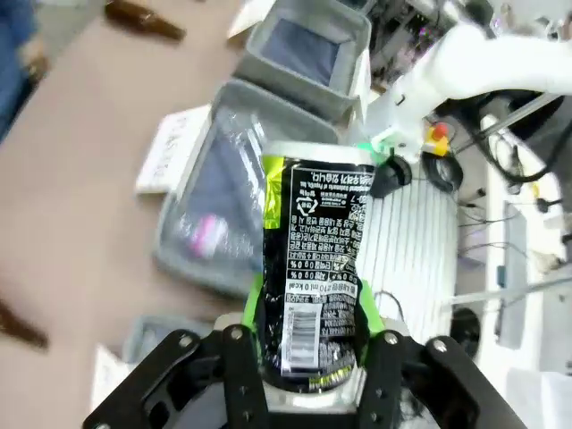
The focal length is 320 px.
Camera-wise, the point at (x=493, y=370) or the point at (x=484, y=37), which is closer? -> the point at (x=484, y=37)
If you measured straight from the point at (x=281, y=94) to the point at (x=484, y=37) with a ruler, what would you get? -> ~17.8 inches
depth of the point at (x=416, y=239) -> ~32.4 inches
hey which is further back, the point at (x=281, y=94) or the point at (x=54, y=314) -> the point at (x=281, y=94)
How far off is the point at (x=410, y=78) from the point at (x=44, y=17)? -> ~80.4 inches
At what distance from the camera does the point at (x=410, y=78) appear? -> ~26.0 inches
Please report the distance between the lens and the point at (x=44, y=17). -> ~49.6 inches
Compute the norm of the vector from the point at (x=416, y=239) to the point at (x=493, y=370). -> ~16.6 inches
